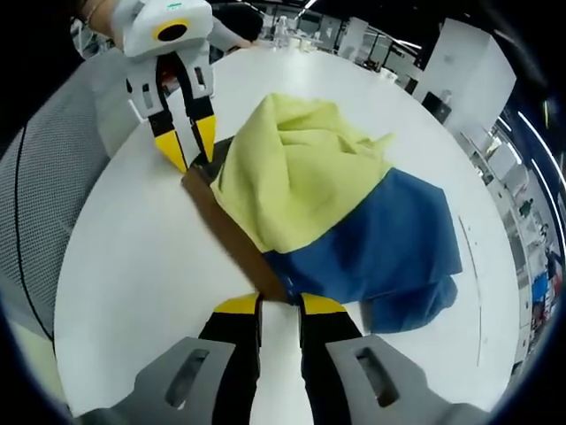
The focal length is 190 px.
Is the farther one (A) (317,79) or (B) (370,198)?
(A) (317,79)

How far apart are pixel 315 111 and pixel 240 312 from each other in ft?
0.603

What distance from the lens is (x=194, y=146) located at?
197 mm

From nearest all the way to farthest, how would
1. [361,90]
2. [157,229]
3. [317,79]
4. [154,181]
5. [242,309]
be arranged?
[242,309]
[157,229]
[154,181]
[317,79]
[361,90]

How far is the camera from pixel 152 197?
0.151m

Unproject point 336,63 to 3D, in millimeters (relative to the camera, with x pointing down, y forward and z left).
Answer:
(-874, 795, -335)

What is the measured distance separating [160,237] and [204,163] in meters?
0.088

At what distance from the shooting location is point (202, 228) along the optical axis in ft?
0.477

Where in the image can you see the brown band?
(230, 232)

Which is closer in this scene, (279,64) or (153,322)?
(153,322)

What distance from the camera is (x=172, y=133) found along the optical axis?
143 mm

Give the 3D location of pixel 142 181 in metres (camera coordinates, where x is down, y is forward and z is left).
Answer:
(-0.034, 0.159, 0.145)

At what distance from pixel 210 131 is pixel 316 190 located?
0.121 m

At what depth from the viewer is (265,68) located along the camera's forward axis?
1.415 feet

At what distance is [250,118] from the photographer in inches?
5.90

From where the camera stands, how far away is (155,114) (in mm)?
125

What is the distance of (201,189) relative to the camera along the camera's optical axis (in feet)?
0.532

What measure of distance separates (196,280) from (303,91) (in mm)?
410

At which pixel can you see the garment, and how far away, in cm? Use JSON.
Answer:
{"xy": [332, 204], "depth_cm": 12.6}
